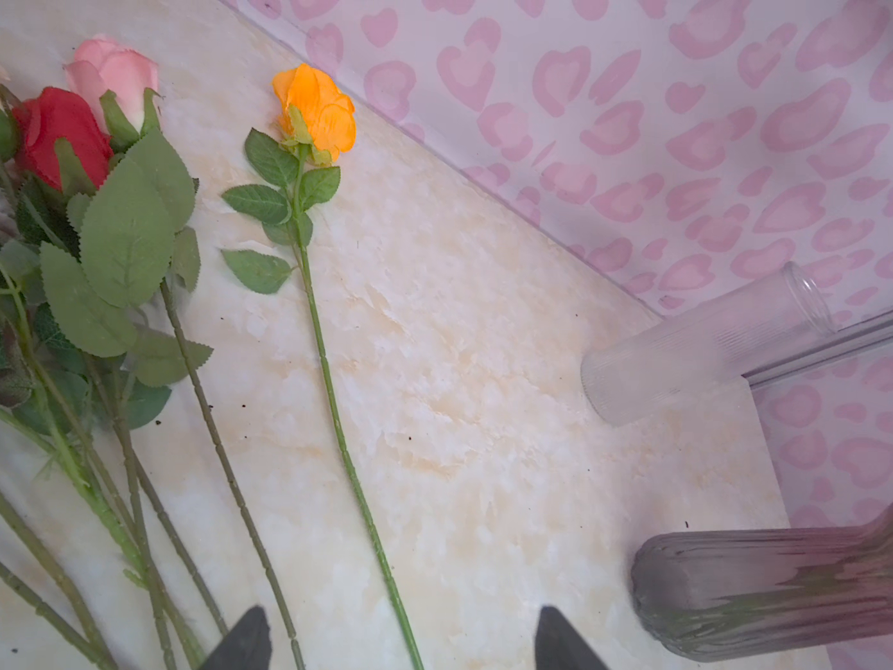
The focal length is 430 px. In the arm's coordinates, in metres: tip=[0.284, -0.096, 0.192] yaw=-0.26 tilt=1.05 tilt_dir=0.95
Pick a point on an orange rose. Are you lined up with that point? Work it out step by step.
Orange rose: pixel (319, 105)
Going straight down, the gripper lands at: (214, 629)
Error right in the picture ≈ 0.006 m
Error up in the picture ≈ 0.356 m
Picture right, in the arm's axes = (cos(yaw), sin(yaw)) = (cos(-0.26), sin(-0.26)) = (0.966, -0.257)
Picture up, in the arm's axes = (-sin(yaw), cos(yaw)) = (0.257, 0.966)
Move = error right × picture right + error up × picture up = 0.006 × (0.966, -0.257) + 0.356 × (0.257, 0.966) = (0.097, 0.342) m
Goal = tip + move = (0.284, -0.096) + (0.097, 0.342) = (0.381, 0.246) m
Length of the move = √(0.097² + 0.342²) = 0.355 m
Lined up (within 0.02 m)? 0.355 ≥ 0.02, so no
